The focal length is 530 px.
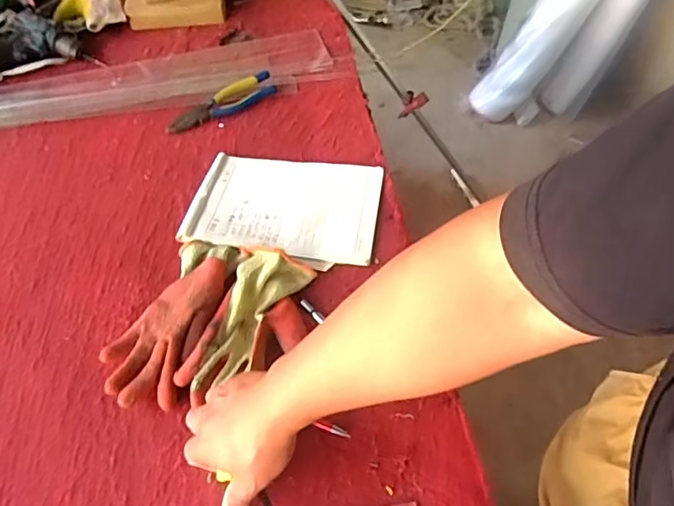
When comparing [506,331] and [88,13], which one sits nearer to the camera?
[506,331]

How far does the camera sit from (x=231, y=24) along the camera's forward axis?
106.9cm

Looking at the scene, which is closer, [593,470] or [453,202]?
[593,470]

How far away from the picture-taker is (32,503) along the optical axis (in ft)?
1.812

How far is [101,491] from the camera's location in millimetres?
554

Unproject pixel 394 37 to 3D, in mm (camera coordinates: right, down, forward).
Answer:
(283, -1056, 2597)

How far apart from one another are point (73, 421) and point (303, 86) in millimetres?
634

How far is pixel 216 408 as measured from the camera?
50.7cm

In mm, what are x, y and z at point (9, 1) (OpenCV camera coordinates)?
(-689, -529, 1116)

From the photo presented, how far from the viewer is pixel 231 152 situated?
0.842m

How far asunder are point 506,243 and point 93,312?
567 mm

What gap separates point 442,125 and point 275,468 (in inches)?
76.81

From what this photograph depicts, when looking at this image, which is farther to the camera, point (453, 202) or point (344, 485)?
point (453, 202)

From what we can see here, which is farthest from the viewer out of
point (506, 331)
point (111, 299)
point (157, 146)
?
point (157, 146)

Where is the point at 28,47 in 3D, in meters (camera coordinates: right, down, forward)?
(-0.581, -0.387, 0.996)

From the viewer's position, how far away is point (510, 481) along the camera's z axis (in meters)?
1.297

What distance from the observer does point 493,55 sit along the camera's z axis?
233.0cm

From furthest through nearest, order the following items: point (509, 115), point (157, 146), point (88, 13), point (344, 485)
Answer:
point (509, 115)
point (88, 13)
point (157, 146)
point (344, 485)

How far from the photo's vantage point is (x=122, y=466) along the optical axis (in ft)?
1.865

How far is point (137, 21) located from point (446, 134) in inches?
55.85

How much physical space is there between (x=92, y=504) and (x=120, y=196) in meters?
0.443

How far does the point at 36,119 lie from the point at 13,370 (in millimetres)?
485

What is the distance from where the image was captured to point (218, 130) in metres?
0.879
